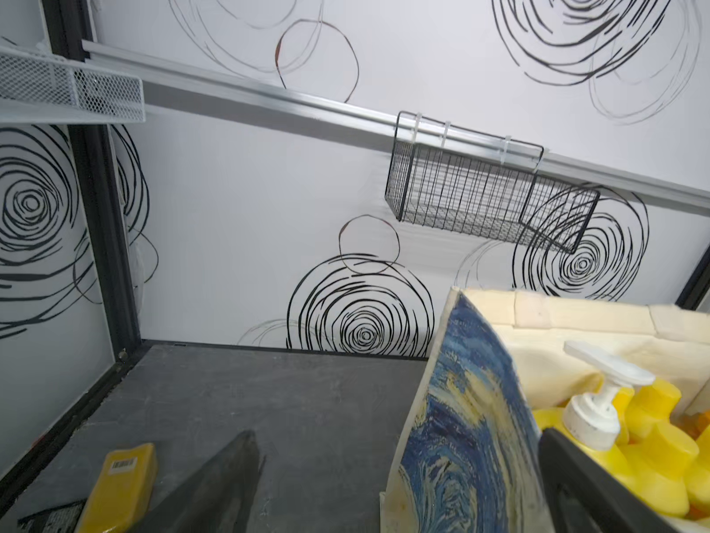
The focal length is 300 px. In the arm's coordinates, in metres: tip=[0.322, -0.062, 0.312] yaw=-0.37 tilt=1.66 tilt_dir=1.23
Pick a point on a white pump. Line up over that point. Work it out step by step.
White pump: pixel (591, 420)
Where the gripper would land: below the picture
Gap right in the picture ~ 0.161 m
Gap up in the picture ~ 0.099 m
Picture right, in the arm's axes = (cos(yaw), sin(yaw)) = (cos(-0.37), sin(-0.37)) = (0.932, -0.362)
Picture up, in the arm's axes = (-sin(yaw), cos(yaw)) = (0.362, 0.932)
Move = gap right * picture right + gap up * picture up = 0.161 * (0.932, -0.362) + 0.099 * (0.362, 0.932) = (0.186, 0.034) m
Goal = tip + move = (0.322, -0.062) + (0.186, 0.034) = (0.508, -0.028) m
Length of the move = sqrt(0.186**2 + 0.034**2) = 0.189 m
Already lined up (within 0.02 m)? 0.189 >= 0.02, so no
